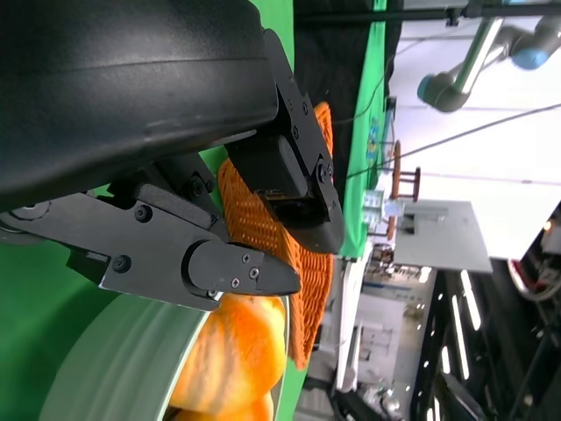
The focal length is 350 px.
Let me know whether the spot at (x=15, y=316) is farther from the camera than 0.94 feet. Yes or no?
No
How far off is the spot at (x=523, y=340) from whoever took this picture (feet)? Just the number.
16
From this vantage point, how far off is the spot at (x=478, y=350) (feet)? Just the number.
18
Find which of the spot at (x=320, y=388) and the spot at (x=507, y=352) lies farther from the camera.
spot at (x=507, y=352)
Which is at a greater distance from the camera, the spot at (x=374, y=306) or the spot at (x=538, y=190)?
spot at (x=374, y=306)
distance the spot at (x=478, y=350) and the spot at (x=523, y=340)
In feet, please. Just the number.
3
